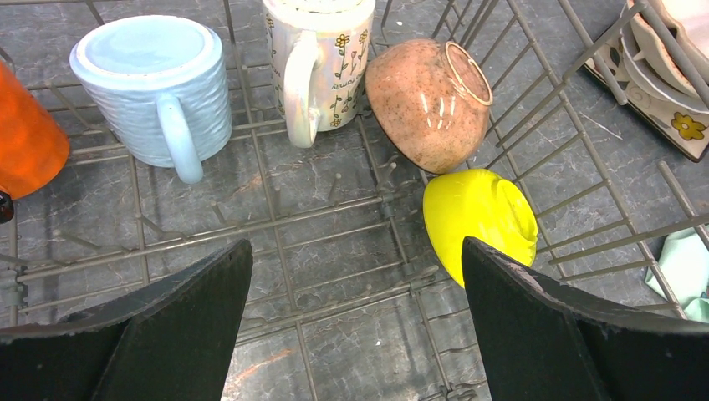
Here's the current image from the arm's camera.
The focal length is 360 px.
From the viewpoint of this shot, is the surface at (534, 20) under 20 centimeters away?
No.
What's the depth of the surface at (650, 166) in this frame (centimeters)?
48.5 centimeters.
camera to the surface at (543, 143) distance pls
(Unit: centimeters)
46.2 centimeters.
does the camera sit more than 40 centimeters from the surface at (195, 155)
No.
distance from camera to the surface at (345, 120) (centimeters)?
35.1 centimeters.
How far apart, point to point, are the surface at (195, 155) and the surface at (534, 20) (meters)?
0.530 meters.
